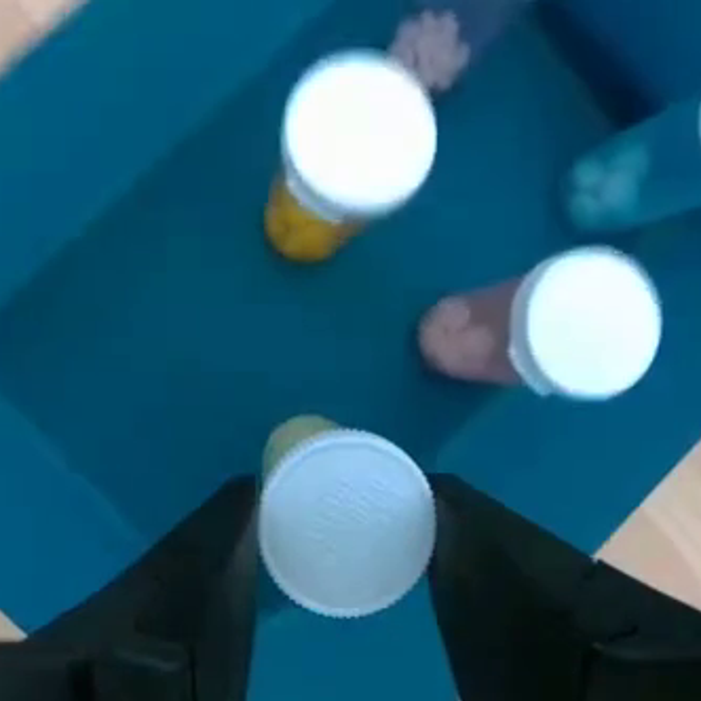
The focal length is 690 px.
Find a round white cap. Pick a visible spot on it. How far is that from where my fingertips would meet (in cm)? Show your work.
Where the fingertips would meet: pixel (338, 500), depth: about 10.9 cm
Round white cap: pixel (345, 499), depth: about 9.8 cm
Ahead = object depth - fingertip depth = 9.8 - 10.9 = -1.1 cm
Right of the fingertips: about 0.0 cm
Down from the fingertips: about -0.2 cm
Straight-line distance = sqrt(ahead^2 + right^2 + down^2) = sqrt((-1.1)^2 + 0.0^2 + (-0.2)^2) = 1.1 cm
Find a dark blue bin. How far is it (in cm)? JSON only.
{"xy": [49, 338], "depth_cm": 17.0}
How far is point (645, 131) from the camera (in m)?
0.15
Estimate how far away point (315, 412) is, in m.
0.18
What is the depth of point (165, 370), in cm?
17.3
